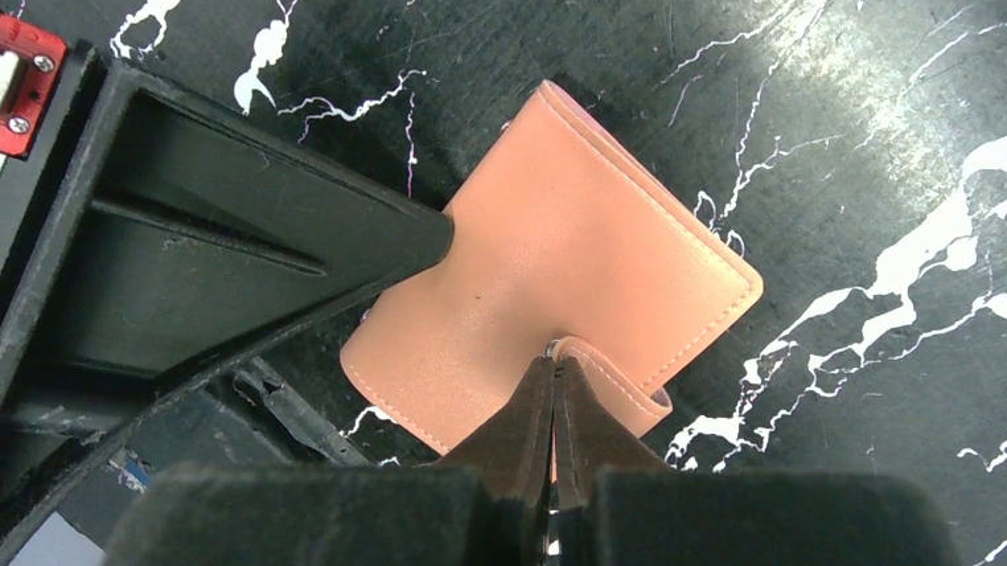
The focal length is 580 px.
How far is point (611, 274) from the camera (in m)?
0.147
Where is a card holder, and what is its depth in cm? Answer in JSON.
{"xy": [568, 255], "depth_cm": 14.8}
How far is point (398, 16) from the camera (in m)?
0.151
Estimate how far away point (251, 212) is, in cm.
12.0
